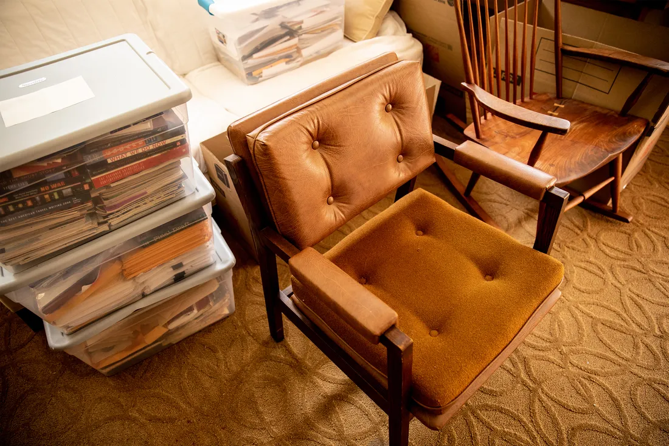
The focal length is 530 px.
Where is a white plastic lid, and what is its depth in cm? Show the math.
Position in the image: (146, 301)
Endpoints: (51, 347), (233, 255)
Size in the image = sqrt((233 - 51)^2 + (347 - 255)^2) = 204 px
Actual size: about 43.7 cm
Depth = focal length * actual size / size in the image = 530 * 43.7 / 204 = 113.5 cm
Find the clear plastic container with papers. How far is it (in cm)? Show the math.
Position in the image: (121, 273)
Endpoints: (33, 311), (211, 233)
Size in the image = sqrt((211 - 33)^2 + (311 - 233)^2) = 194 px
Actual size: about 39.4 cm
Depth = focal length * actual size / size in the image = 530 * 39.4 / 194 = 107.6 cm
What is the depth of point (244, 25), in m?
1.398
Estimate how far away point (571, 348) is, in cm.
127.1
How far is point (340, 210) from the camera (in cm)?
103.2
